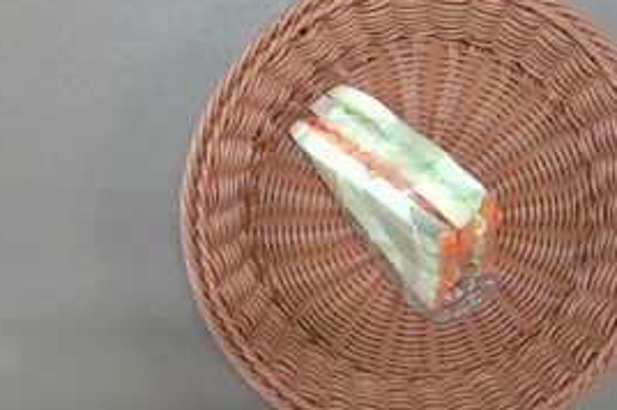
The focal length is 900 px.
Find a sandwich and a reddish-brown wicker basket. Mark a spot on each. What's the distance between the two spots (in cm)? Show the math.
Sandwich: at (394, 190), depth ≈ 48.3 cm
Reddish-brown wicker basket: at (572, 309), depth ≈ 57.3 cm
Offset in the image plane ≈ 14.1 cm
Depth offset = 57.3 − 48.3 = 9.0 cm
Total distance = √(offset in the image plane² + depth offset²) = √(14.1² + 9.0²) = 16.7 cm
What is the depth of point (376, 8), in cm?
52.8
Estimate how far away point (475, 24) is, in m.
0.541
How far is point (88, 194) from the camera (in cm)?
59.5
